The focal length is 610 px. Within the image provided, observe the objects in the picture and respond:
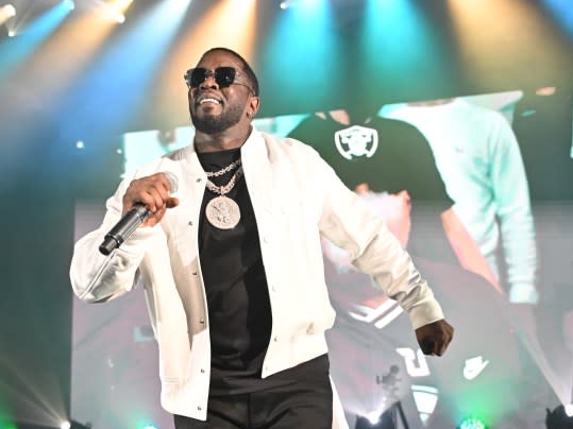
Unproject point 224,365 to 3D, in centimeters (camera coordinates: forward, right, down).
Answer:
(159, -16, 40)

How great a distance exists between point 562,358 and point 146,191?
19.2 ft

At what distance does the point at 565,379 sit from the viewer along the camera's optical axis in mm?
6082

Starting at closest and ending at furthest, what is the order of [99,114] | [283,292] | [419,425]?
1. [283,292]
2. [419,425]
3. [99,114]

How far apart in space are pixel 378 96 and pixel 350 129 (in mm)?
521

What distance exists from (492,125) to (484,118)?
120 millimetres

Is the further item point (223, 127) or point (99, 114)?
point (99, 114)

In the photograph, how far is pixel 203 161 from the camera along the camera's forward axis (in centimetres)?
184

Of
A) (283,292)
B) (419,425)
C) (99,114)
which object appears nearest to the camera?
(283,292)

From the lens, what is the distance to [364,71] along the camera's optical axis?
7074 millimetres

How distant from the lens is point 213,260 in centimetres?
166

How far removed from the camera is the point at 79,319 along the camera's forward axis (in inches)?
268

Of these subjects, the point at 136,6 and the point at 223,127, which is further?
the point at 136,6

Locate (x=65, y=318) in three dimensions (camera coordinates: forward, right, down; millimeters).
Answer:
(7152, -2622, 1228)

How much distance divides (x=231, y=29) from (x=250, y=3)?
0.37 m

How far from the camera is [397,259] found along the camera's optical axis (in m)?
1.83

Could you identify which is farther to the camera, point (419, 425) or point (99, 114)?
point (99, 114)

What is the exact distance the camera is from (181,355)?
1630mm

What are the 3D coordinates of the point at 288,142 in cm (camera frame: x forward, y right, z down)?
(191, 1, -22)

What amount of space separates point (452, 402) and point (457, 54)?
12.5ft

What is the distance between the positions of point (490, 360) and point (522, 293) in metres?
0.74

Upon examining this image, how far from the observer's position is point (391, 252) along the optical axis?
1.84 metres

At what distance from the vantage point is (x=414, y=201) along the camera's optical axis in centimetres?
653
